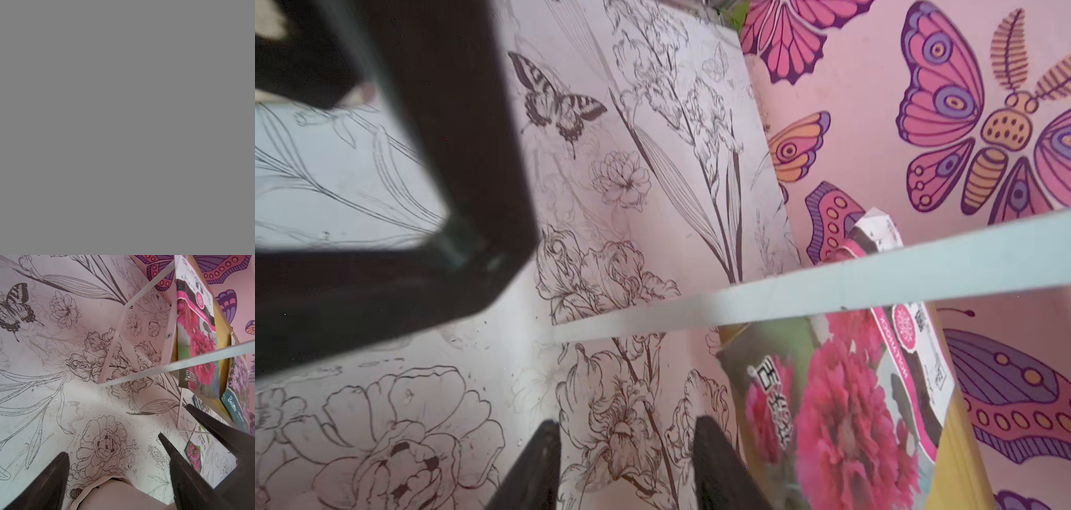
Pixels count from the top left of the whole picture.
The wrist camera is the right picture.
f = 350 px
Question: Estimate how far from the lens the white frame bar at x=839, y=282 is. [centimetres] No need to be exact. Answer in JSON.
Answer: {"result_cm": 10}

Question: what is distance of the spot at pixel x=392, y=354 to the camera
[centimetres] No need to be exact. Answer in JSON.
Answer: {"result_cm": 18}

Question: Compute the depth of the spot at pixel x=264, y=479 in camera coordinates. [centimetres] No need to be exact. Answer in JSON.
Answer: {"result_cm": 14}

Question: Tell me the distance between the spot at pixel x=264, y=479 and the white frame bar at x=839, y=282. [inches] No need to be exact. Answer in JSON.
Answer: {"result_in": 10}

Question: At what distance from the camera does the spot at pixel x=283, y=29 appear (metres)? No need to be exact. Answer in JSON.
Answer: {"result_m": 0.06}

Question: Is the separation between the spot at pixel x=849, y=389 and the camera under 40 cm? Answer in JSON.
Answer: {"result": true}

